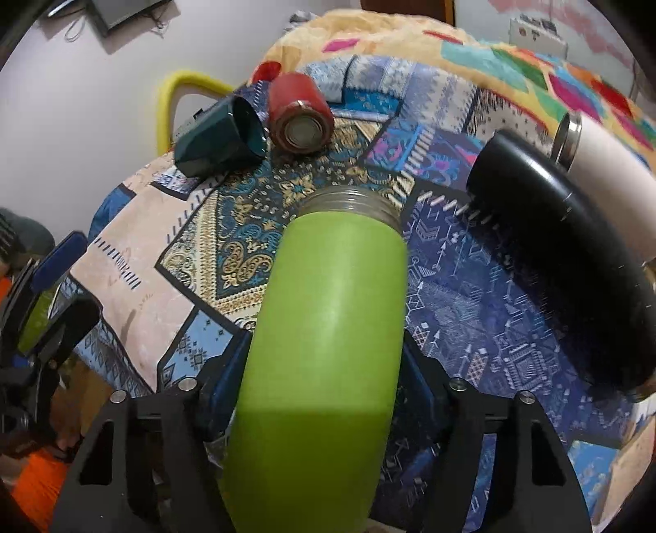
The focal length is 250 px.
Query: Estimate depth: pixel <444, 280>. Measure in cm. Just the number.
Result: 14.0
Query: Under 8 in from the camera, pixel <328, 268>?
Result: Yes
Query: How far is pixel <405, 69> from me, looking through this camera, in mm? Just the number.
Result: 301
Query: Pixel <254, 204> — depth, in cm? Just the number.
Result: 20.5
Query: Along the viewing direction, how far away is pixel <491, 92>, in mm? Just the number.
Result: 264
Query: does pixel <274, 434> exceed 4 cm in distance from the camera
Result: Yes
